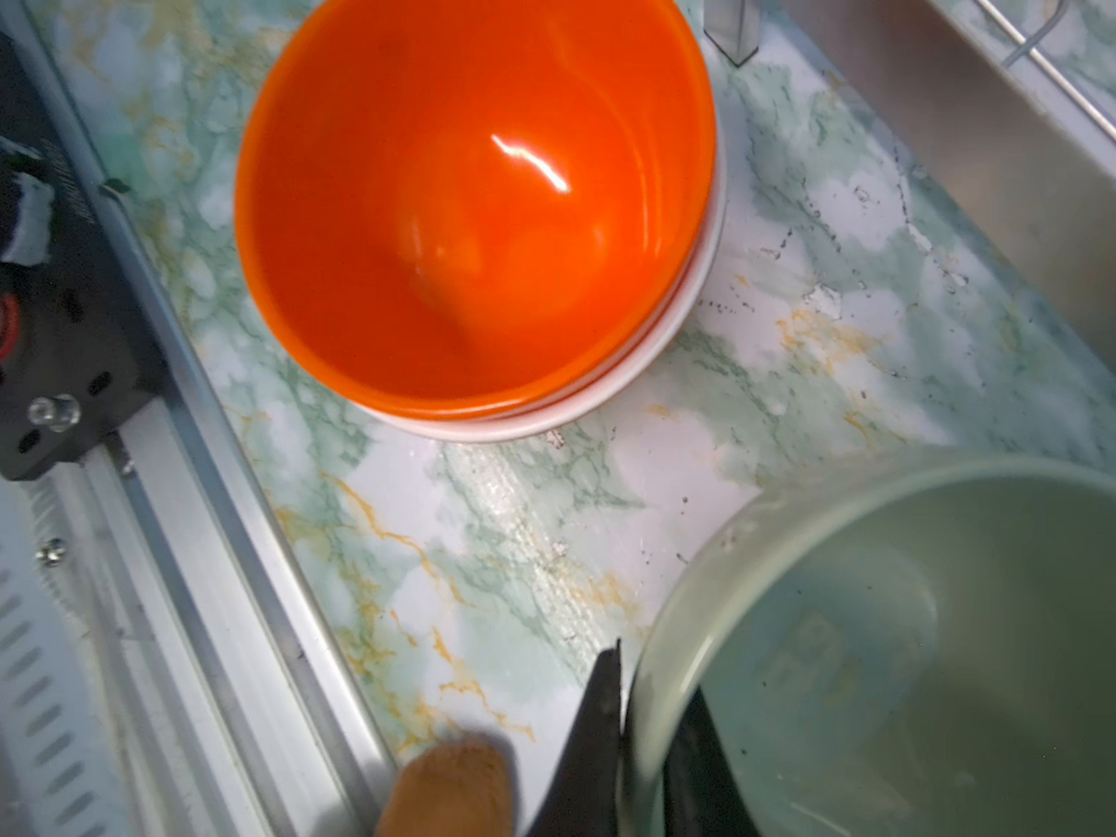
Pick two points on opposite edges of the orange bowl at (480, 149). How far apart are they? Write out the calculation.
True size ≈ 10.7 cm
Opposite edges: (236, 209), (704, 209)
Size in the image = 704 − 236 = 468 px
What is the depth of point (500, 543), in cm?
16.2
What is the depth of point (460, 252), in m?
0.146
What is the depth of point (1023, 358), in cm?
14.9
